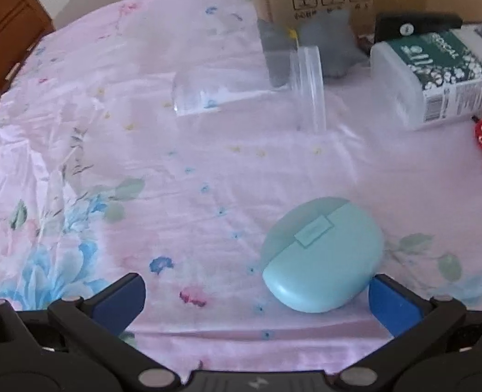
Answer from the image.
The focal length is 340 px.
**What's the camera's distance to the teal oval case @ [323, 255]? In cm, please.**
Its depth is about 14.3 cm.

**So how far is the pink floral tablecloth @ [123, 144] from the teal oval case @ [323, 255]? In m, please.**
0.170 m

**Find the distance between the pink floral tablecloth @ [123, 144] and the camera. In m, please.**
Maybe 0.243 m.

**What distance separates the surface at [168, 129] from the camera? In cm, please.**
Somewhere near 24.3 cm.

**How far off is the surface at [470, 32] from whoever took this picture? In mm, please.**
Approximately 183 mm.

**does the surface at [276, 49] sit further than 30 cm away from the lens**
no

